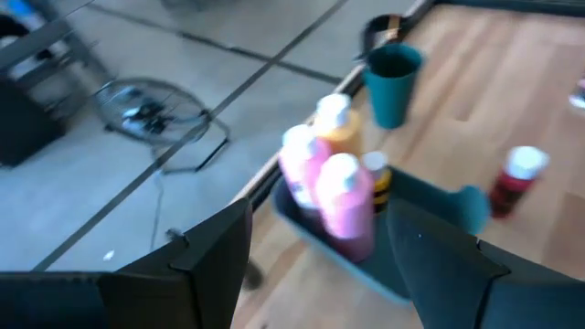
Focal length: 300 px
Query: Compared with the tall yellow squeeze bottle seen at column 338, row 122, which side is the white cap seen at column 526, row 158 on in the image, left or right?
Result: right
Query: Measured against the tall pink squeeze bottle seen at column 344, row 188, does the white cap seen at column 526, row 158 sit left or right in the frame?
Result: right
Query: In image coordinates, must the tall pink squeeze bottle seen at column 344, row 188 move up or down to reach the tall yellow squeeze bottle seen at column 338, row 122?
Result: up
